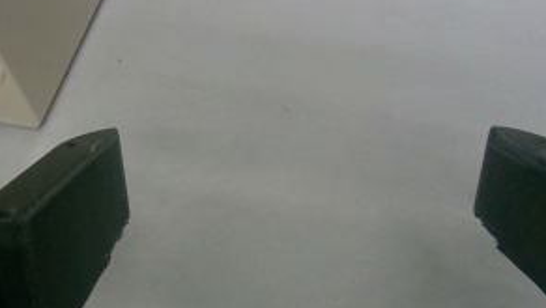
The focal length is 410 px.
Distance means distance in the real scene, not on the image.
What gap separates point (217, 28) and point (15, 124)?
0.077 meters

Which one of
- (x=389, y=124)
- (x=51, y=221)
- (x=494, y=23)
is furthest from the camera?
(x=494, y=23)

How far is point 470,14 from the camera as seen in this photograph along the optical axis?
16.3 centimetres

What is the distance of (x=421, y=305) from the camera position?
4.44 inches

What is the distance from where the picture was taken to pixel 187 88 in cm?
14.2

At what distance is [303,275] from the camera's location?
4.53 inches

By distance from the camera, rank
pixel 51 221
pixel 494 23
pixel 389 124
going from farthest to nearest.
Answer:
pixel 494 23, pixel 389 124, pixel 51 221

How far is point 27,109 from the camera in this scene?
12.7 centimetres

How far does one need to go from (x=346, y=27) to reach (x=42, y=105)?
4.41 inches

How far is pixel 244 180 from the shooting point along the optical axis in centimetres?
12.7

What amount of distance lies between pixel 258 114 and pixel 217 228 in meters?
0.041

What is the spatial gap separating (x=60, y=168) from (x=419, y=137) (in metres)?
0.109

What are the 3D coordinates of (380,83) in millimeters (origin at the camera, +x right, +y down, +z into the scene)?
(39, -26, 146)

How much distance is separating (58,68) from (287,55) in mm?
79

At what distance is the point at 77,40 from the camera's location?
14.6 centimetres

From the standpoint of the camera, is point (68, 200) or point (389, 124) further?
point (389, 124)

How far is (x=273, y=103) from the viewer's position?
14.0 cm

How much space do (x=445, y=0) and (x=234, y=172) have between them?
114mm

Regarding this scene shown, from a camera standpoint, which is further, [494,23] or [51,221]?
[494,23]

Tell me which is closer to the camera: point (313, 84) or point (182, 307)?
point (182, 307)

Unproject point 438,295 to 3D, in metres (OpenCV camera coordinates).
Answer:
(0.046, 0.040, 0.114)

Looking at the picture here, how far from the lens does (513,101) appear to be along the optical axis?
14.4 cm

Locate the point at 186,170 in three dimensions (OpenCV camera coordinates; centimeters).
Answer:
(-2.7, 0.5, 12.8)
